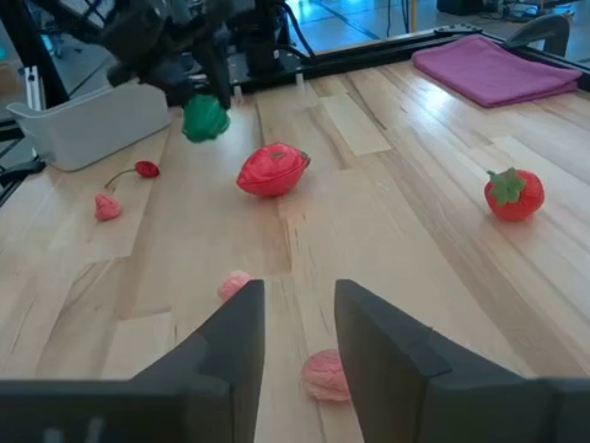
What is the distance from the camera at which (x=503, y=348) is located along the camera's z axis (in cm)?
23.2

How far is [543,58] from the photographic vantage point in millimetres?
555

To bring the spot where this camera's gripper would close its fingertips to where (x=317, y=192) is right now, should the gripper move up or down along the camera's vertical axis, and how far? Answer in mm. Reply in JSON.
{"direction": "up", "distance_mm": 47}

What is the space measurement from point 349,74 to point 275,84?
4.99 inches

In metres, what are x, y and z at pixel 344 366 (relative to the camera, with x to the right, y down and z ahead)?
(0.012, 0.034, 0.096)

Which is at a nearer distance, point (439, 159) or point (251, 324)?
point (251, 324)

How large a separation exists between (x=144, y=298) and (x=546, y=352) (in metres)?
0.267

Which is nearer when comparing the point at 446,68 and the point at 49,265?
the point at 49,265

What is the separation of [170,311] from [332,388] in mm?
135

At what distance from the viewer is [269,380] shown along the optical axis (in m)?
0.232

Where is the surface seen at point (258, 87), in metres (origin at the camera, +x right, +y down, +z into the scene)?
(-0.063, -0.229, 0.681)

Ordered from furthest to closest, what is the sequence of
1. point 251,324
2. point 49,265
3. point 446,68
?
point 446,68 → point 49,265 → point 251,324

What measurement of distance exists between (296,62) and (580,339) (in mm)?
594

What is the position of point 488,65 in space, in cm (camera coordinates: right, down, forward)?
(27.6, -22.3, 58.8)

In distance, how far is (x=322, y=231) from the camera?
341 mm

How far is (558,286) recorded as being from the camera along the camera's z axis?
26.4 cm

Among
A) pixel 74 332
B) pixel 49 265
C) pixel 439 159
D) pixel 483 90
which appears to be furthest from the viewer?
pixel 483 90

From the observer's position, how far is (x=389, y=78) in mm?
638

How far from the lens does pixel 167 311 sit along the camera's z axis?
11.31 inches

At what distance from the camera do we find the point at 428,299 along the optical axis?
269 mm

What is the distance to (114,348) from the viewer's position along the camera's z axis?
0.265m

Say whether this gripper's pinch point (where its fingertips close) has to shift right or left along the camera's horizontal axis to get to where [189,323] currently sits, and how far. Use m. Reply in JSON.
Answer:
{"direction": "left", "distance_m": 0.077}

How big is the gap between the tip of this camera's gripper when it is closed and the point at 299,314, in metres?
0.167

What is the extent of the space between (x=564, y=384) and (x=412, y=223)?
308 mm

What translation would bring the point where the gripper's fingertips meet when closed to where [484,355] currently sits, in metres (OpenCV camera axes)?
(0.104, 0.056, 0.121)

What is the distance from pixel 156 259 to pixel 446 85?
46.8cm

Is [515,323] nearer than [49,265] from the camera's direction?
Yes
